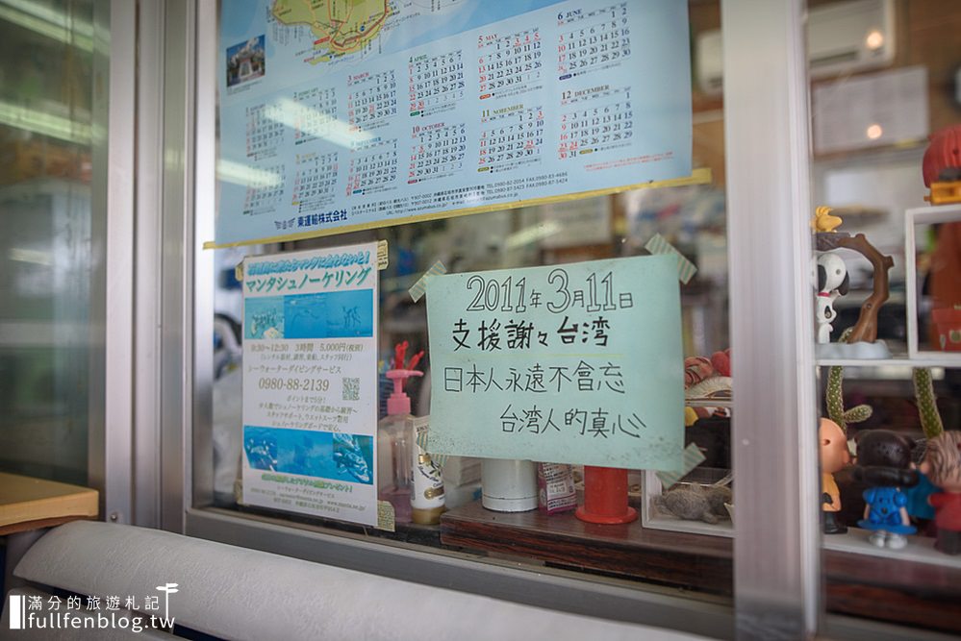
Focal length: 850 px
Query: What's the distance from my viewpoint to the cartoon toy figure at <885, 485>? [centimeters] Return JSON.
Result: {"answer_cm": 80.0}
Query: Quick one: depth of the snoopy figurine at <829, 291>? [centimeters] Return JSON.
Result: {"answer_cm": 87.9}
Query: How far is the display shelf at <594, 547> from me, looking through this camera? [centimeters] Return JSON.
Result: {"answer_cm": 88.0}
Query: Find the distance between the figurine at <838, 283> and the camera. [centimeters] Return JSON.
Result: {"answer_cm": 88.0}
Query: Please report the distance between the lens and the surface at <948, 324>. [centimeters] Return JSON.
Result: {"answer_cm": 86.3}
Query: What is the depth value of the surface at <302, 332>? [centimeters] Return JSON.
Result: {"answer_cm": 108.5}
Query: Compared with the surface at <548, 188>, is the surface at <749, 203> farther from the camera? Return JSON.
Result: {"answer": false}
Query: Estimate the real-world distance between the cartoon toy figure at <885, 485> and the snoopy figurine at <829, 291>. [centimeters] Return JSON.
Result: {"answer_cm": 20.3}
